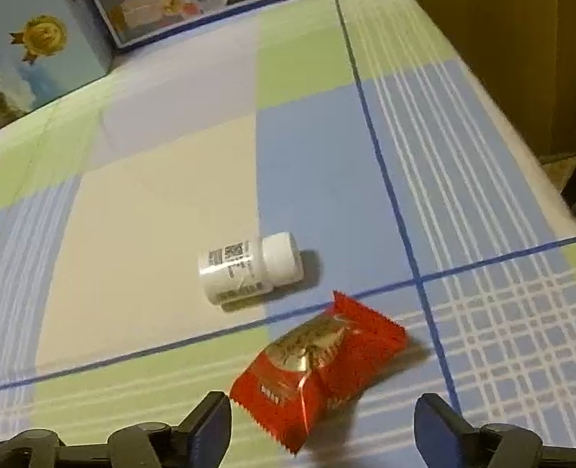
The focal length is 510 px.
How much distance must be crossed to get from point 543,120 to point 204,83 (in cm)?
58.1

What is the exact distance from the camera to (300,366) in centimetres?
19.9

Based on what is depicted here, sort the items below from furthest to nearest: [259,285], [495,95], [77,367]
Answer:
1. [495,95]
2. [77,367]
3. [259,285]

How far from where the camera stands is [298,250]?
0.810 feet

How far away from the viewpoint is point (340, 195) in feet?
0.95

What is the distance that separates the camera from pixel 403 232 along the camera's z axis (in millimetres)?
261

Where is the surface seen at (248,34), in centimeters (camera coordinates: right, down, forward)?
(-3.7, -18.2, 45.1)

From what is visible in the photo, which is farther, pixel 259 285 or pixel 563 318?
pixel 259 285

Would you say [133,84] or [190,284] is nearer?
[190,284]

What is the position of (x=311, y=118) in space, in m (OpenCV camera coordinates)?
(0.015, -0.077, 0.342)

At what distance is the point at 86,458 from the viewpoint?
0.08m

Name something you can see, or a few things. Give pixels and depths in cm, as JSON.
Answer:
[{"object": "checked tablecloth", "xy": [157, 189], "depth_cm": 34.3}, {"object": "small white bottle", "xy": [250, 268], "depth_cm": 24.3}, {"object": "red snack packet", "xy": [323, 372], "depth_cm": 19.8}]

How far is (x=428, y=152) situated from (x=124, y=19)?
36.0 centimetres

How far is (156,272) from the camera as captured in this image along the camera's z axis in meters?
0.29

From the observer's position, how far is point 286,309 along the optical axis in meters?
0.25

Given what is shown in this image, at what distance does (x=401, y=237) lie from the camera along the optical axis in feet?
0.85

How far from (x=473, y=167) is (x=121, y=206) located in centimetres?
22.8

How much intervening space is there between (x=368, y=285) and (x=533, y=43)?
58.5cm
